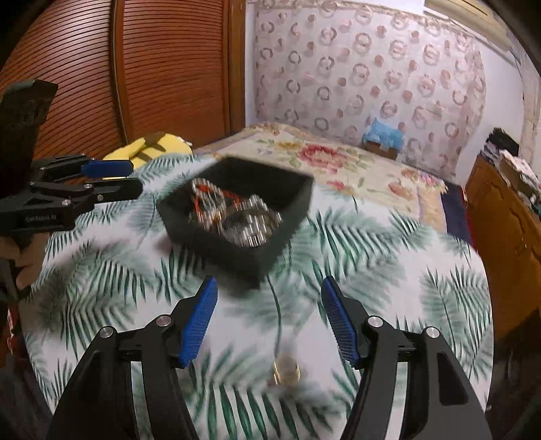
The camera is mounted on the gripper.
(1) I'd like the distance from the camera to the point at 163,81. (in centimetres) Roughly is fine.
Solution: 71
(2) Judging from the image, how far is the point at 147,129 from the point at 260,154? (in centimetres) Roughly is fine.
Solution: 59
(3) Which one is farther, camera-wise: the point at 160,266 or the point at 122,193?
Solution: point at 160,266
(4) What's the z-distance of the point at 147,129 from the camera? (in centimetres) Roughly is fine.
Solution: 77
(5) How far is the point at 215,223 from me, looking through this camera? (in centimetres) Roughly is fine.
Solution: 22
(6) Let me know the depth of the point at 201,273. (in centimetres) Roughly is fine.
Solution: 20
